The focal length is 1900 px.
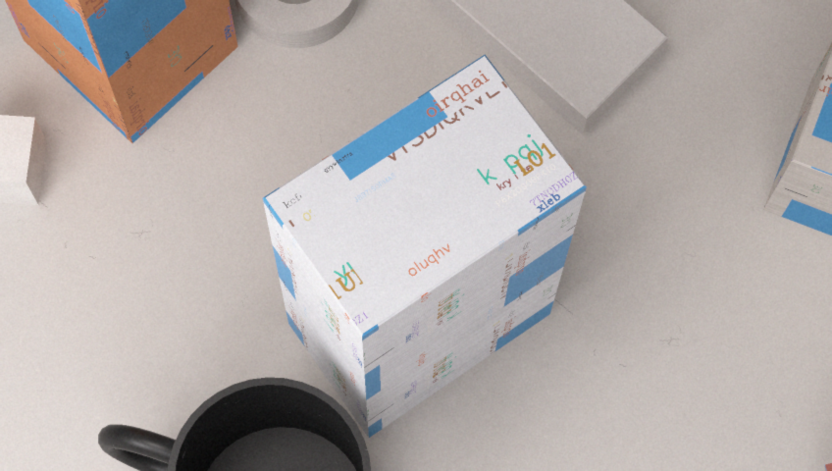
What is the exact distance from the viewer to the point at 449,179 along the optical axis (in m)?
0.681

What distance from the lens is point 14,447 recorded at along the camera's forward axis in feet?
2.705

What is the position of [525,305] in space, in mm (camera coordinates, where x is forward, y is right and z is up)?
(794, 46, -29)

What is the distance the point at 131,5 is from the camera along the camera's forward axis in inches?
29.94

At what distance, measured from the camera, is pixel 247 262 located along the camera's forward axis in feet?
2.793

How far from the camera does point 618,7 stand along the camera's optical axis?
2.847 ft

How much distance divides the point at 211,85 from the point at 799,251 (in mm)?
279

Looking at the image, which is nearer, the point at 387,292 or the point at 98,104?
the point at 387,292

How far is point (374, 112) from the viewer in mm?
874

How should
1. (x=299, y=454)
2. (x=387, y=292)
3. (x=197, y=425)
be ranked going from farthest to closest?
(x=299, y=454)
(x=197, y=425)
(x=387, y=292)

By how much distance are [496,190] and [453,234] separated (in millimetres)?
23

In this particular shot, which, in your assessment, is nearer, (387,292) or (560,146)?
(387,292)

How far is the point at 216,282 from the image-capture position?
0.848m

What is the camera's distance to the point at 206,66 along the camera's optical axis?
87.0cm

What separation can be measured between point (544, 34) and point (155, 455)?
0.266 metres

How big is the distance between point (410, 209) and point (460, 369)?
6.41 inches

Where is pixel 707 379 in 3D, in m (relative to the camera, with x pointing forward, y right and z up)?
(0.837, 0.129, -0.063)
